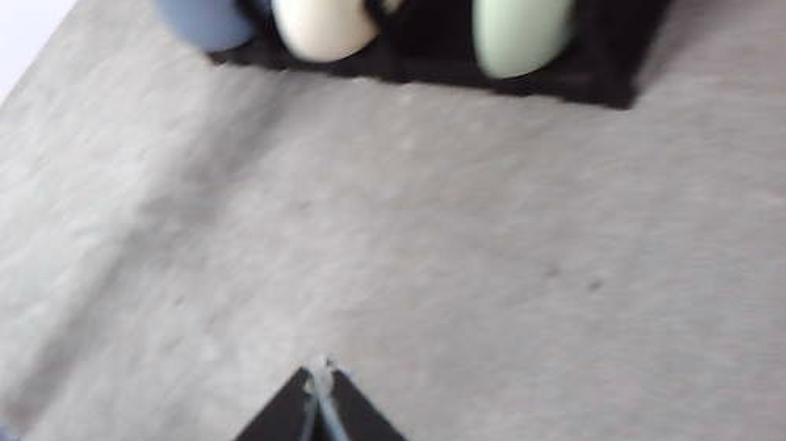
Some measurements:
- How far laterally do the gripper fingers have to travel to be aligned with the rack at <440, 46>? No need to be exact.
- To line the gripper up with the rack at <440, 46>, it needs to move 8 cm to the right.
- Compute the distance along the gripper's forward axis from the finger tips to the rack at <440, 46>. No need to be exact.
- The forward offset of the rack at <440, 46> from the gripper's fingertips along the gripper's axis is 40 cm.
